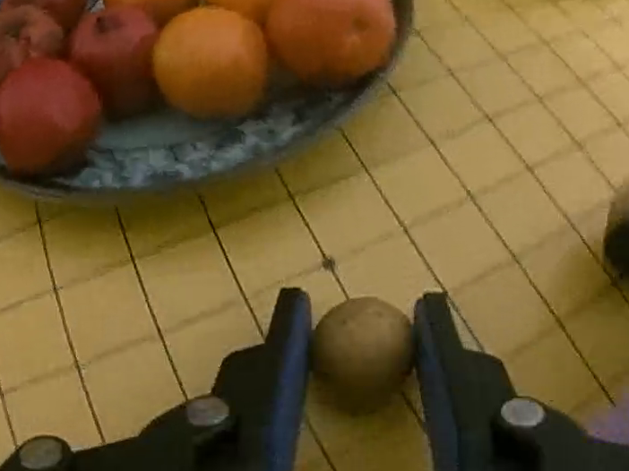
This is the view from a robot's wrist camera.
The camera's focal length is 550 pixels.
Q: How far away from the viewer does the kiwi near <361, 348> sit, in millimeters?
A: Somewhere near 108 millimeters.
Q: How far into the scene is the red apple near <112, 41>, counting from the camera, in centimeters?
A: Depth: 13.8 centimeters.
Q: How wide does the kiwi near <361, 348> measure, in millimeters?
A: About 23 millimeters across.
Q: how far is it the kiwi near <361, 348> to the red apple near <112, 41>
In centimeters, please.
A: They're about 10.3 centimeters apart.
